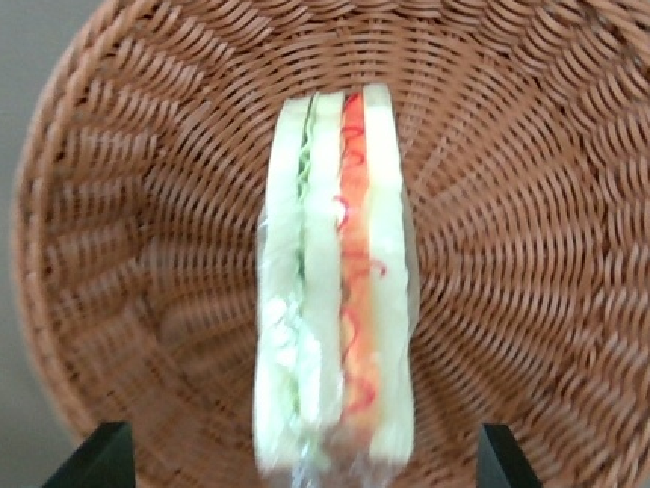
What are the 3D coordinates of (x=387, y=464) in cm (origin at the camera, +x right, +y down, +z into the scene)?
(1.9, 6.6, 17.3)

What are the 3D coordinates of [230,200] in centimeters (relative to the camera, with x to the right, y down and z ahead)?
(-4.4, -2.1, 27.8)

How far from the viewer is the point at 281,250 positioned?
189 mm

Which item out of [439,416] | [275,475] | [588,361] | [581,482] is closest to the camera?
[275,475]

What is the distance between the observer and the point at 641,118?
22.9 centimetres

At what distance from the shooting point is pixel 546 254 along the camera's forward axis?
27.2 cm

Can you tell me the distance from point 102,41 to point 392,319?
149mm

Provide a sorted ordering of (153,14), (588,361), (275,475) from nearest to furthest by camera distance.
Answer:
(275,475) < (153,14) < (588,361)

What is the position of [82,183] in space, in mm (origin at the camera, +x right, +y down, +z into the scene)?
(-102, -25, 251)

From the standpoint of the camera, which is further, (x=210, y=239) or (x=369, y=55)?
(x=210, y=239)

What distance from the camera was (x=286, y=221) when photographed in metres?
0.192

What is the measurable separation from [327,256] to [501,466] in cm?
8.5

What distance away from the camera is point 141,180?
27.5 centimetres

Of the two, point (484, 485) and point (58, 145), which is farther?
point (58, 145)

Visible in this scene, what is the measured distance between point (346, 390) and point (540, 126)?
0.159 metres

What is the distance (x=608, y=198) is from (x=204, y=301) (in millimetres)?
195

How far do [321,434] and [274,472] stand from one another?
18mm

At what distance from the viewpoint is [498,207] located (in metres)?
0.270

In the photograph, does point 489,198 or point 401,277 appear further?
point 489,198

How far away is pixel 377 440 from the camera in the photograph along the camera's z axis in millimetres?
172

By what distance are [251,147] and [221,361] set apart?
105 millimetres

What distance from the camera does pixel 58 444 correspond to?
0.319 metres

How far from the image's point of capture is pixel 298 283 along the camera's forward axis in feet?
0.605
